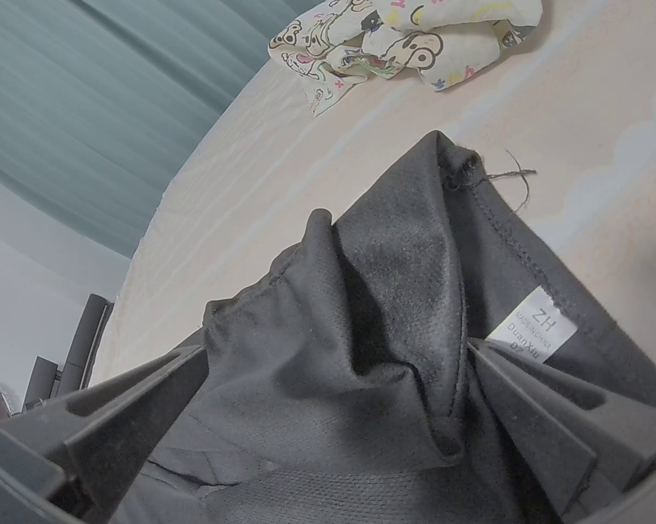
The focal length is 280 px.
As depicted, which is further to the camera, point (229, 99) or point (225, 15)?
point (229, 99)

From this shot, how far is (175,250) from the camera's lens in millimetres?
488

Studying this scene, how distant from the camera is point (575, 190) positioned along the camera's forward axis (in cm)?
7.9

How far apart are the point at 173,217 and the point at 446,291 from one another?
0.754m

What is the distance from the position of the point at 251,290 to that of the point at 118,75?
1712 mm

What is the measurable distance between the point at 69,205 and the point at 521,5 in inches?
103.02

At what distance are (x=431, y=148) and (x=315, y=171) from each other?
0.125 m

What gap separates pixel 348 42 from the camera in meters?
0.189

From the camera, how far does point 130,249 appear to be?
2.103 meters

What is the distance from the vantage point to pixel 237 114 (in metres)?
0.697

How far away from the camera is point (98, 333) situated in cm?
171.1

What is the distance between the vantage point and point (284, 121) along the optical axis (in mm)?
338

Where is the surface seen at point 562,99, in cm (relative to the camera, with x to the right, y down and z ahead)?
(10.8, -6.8, 8.8)

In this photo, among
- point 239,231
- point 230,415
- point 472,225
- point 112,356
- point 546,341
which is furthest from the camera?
point 112,356

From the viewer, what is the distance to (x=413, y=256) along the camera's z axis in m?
0.104

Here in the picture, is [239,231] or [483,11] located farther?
[239,231]

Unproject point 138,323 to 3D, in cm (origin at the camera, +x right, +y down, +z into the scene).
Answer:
(-36.8, 13.4, 48.5)

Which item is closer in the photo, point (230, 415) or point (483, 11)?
point (483, 11)

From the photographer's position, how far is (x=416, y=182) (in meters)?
0.108

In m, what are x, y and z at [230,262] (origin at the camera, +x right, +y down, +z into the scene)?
(-0.096, 0.002, 0.266)

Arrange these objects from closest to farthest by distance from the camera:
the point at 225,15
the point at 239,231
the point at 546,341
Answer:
the point at 546,341 → the point at 239,231 → the point at 225,15

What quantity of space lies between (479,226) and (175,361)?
11.9cm

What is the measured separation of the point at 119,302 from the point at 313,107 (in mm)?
938
